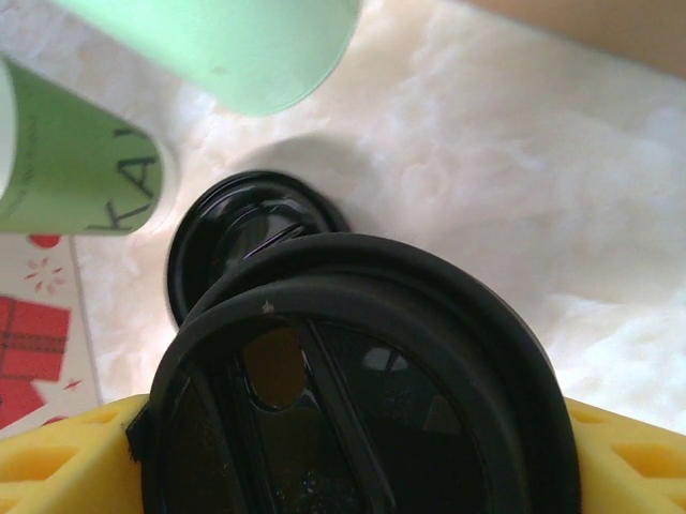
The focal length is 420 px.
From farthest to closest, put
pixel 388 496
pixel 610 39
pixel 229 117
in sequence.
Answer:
pixel 229 117, pixel 610 39, pixel 388 496

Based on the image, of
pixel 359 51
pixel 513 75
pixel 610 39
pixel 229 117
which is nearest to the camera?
pixel 610 39

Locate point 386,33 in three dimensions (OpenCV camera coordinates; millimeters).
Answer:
(21, -110, 203)

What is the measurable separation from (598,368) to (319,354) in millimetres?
135

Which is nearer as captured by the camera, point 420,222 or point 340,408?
point 340,408

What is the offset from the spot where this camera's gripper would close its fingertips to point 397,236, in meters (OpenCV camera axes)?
(0.024, -0.047, 0.101)

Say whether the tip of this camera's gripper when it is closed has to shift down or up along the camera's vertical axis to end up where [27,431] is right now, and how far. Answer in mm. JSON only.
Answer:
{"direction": "down", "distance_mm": 58}

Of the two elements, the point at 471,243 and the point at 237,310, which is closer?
the point at 237,310

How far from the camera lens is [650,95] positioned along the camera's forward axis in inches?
6.21

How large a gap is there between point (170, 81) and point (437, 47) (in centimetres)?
16.5

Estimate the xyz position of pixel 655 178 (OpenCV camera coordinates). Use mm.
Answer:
(116, -31, 155)

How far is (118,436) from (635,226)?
0.177 meters

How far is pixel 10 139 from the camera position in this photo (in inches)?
6.26

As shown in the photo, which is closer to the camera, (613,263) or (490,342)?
(490,342)

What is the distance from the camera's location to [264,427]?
0.079 meters

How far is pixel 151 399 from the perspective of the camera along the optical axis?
0.274 feet

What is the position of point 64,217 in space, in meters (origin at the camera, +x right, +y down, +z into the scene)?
(-0.131, -0.021, 0.197)

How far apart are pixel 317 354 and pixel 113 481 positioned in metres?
0.041

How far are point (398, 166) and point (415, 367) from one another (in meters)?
0.142

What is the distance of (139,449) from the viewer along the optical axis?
81 millimetres

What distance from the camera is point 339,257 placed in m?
0.084

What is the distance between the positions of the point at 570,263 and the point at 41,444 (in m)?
0.172

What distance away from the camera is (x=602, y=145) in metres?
0.163

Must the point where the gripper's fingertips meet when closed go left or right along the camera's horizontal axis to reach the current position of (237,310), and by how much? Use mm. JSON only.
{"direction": "left", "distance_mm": 19}

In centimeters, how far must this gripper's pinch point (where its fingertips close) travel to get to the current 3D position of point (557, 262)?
11.8

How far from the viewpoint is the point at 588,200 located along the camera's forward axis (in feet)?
0.537

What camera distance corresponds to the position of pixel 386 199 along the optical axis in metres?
0.198
